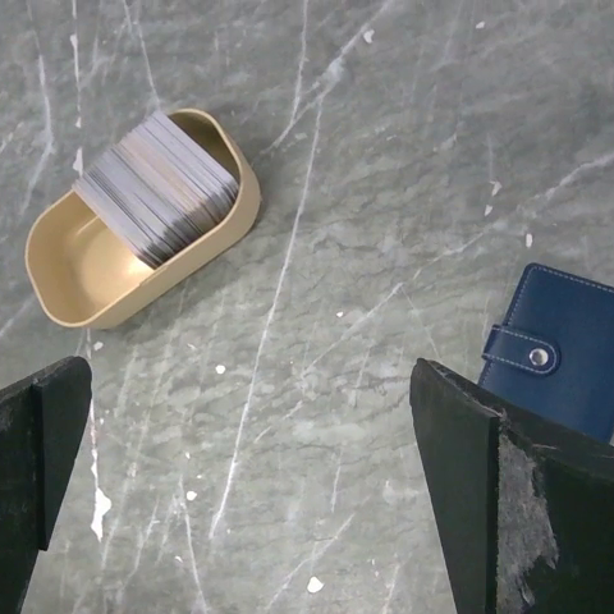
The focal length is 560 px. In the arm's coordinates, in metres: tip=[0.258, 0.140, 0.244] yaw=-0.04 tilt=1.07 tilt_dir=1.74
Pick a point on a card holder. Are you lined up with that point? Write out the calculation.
Card holder: pixel (566, 344)
Going straight down, the gripper lands at: (390, 386)
Offset right in the image ≈ 0.104 m
Offset up in the image ≈ 0.023 m
Image right, in the arm's axes = (cos(yaw), sin(yaw)) = (cos(-0.04), sin(-0.04)) = (0.999, -0.040)
Image up, in the arm's axes = (-sin(yaw), cos(yaw)) = (0.040, 0.999)
Move = offset right × image right + offset up × image up = 0.104 × (0.999, -0.040) + 0.023 × (0.040, 0.999) = (0.105, 0.019) m
Goal = tip + move = (0.258, 0.140) + (0.105, 0.019) = (0.363, 0.159) m
Distance to move = √(0.105² + 0.019²) = 0.107 m
Lined up (within 0.02 m)? 0.107 ≥ 0.02, so no
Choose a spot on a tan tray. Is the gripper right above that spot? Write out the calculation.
Tan tray: pixel (91, 280)
Going straight down, the gripper lands at: (390, 386)
Offset right in the image ≈ -0.242 m
Offset up in the image ≈ 0.086 m
Image right, in the arm's axes = (cos(yaw), sin(yaw)) = (cos(-0.04), sin(-0.04)) = (0.999, -0.040)
Image up, in the arm's axes = (-sin(yaw), cos(yaw)) = (0.040, 0.999)
Move = offset right × image right + offset up × image up = -0.242 × (0.999, -0.040) + 0.086 × (0.040, 0.999) = (-0.238, 0.096) m
Goal = tip + move = (0.258, 0.140) + (-0.238, 0.096) = (0.020, 0.236) m
Distance to move = √((-0.238)² + 0.096²) = 0.257 m
Lined up (within 0.02 m)? 0.257 ≥ 0.02, so no
